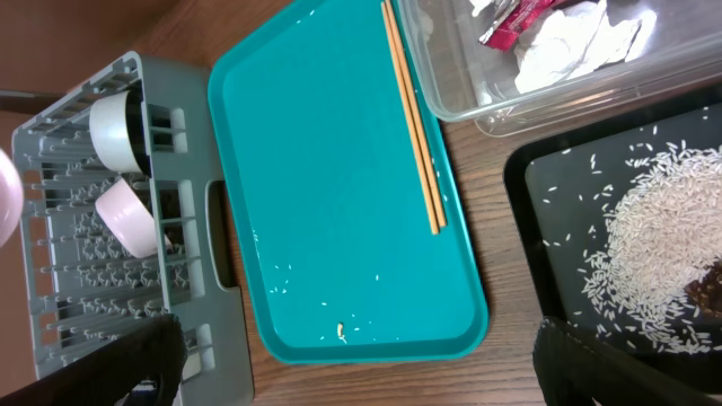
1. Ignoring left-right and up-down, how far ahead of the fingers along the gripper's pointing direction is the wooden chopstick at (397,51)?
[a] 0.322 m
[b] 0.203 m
[a]
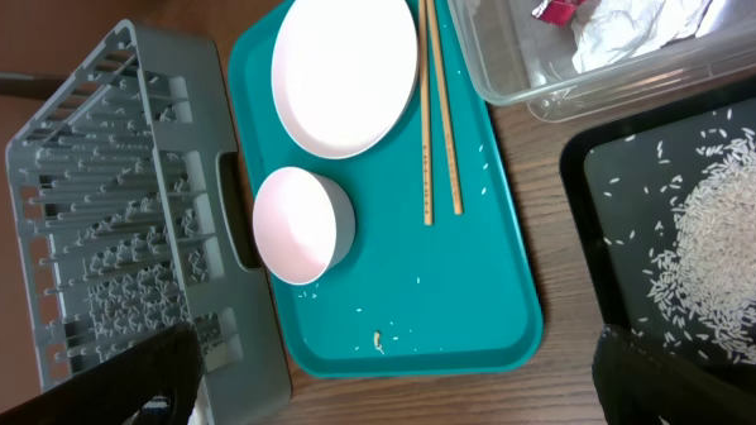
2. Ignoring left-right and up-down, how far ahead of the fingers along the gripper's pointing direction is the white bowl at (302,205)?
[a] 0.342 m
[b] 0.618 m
[a]
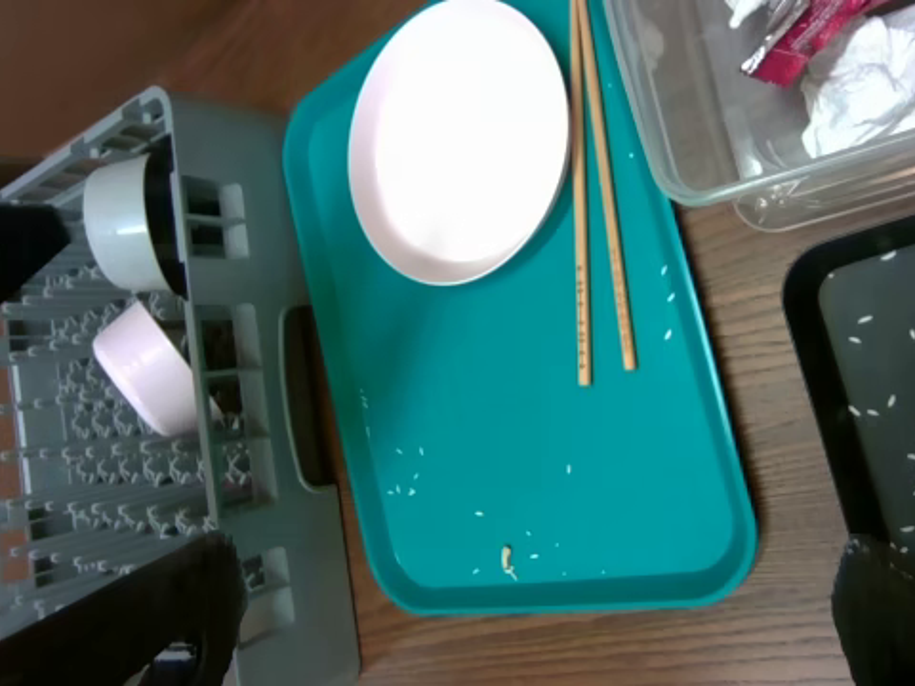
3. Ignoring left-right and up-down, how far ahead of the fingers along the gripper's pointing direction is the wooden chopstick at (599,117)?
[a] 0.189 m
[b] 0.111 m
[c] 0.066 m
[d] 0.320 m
[d]
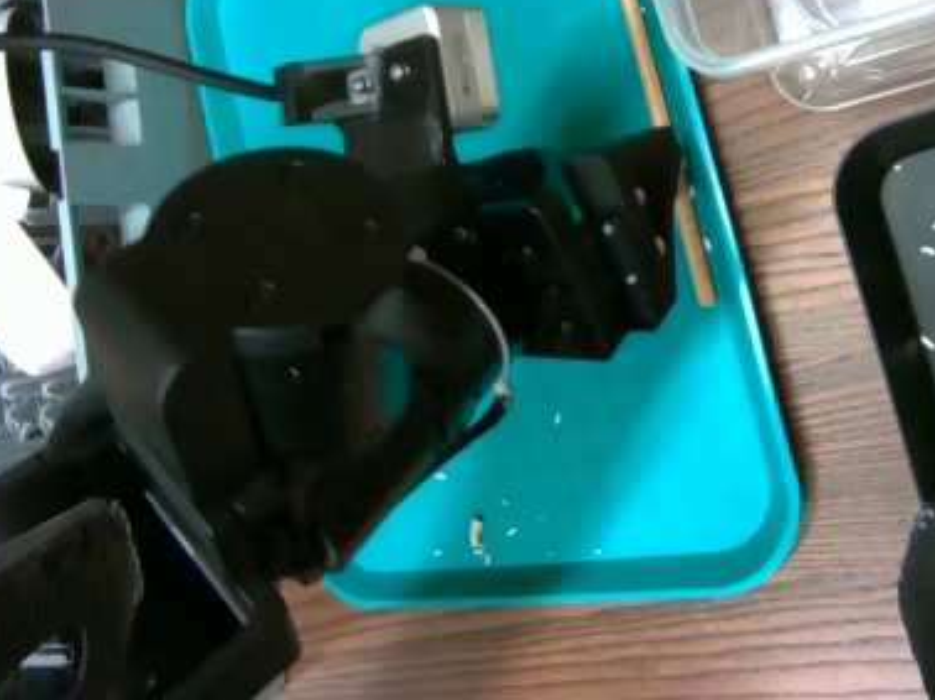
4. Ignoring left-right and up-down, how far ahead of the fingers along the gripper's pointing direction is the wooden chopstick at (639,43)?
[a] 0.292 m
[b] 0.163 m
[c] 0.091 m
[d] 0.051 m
[a]
